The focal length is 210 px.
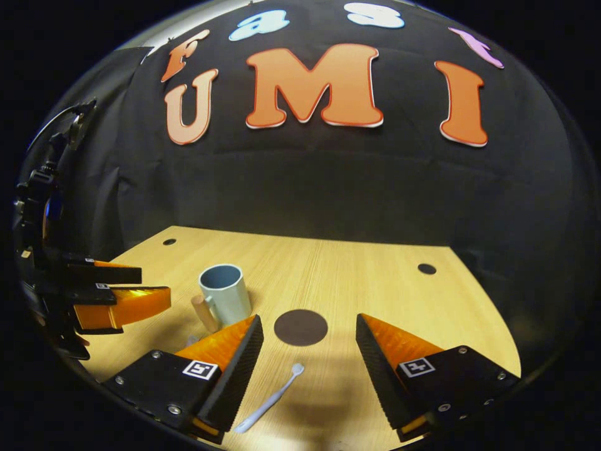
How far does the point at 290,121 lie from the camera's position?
0.445 meters

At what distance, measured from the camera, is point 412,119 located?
348 millimetres

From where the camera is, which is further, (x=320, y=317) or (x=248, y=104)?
(x=248, y=104)

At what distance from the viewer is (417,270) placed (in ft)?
1.444

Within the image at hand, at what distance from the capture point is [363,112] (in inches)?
14.85

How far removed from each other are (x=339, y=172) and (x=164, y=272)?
1.904 ft

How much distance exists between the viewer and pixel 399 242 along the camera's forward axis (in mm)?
558

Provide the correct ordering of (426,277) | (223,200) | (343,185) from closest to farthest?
(426,277), (343,185), (223,200)

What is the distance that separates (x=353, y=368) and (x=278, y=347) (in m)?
0.123

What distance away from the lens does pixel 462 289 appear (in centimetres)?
34.0

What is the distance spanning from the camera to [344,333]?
282 mm

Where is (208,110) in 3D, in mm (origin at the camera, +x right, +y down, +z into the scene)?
(-285, -404, 475)

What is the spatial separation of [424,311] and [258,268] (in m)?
0.406

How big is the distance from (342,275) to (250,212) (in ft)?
1.235

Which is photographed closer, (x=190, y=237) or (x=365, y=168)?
(x=365, y=168)

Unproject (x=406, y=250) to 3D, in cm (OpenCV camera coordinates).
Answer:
(31.6, 8.4, 53.3)

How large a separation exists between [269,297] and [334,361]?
202 millimetres

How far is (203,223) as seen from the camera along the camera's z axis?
73.9 cm

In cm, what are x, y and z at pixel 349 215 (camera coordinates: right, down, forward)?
(13.8, -3.4, 55.7)

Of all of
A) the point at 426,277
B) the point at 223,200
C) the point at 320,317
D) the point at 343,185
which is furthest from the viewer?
the point at 223,200

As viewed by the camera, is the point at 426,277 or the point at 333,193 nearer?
the point at 426,277

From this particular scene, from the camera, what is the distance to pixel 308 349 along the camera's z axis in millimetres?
255

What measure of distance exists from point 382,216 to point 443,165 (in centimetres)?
23.9
